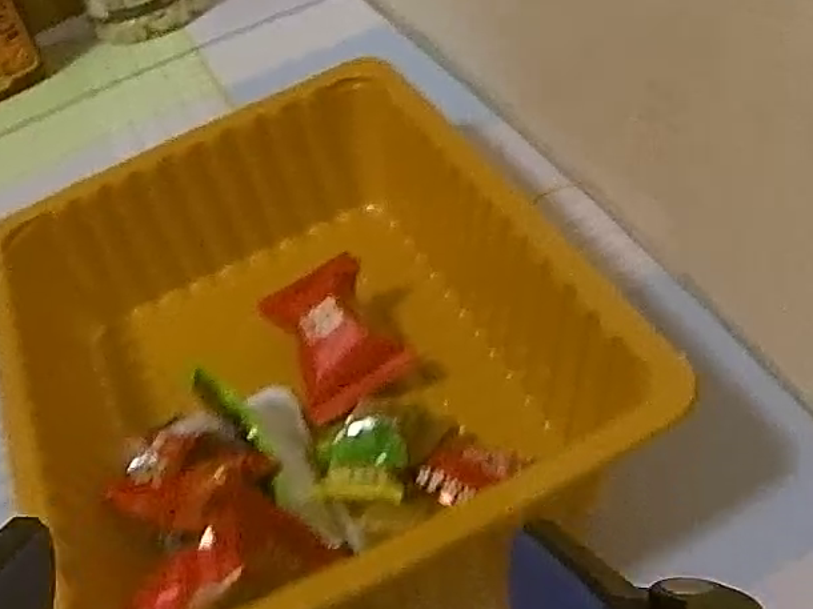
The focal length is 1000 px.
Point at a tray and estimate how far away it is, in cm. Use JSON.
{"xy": [179, 164], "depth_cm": 46.6}
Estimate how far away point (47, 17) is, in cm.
78.2
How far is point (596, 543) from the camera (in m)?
0.322
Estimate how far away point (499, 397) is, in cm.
38.1
